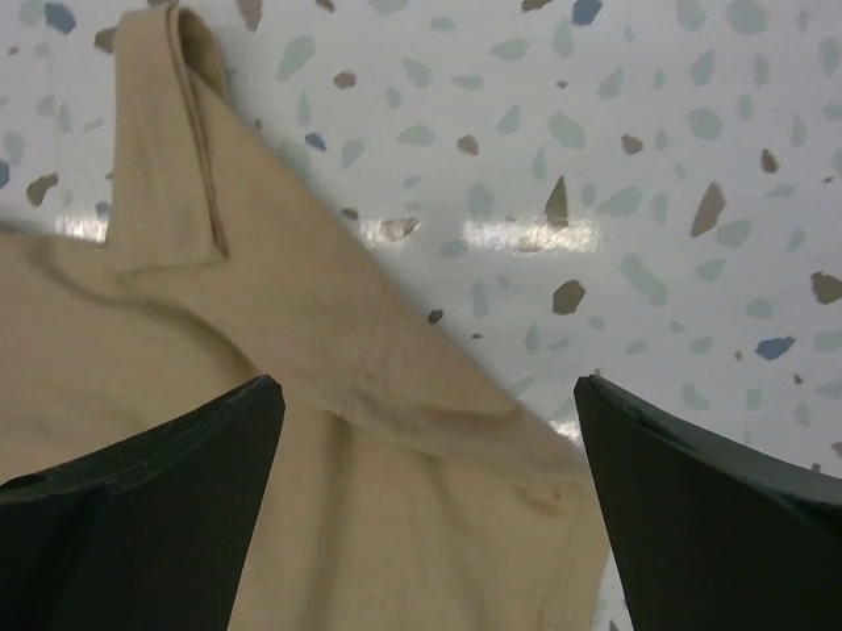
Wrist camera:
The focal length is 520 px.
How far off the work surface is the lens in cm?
26

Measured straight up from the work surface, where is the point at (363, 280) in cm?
0

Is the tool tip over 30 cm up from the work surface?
nope

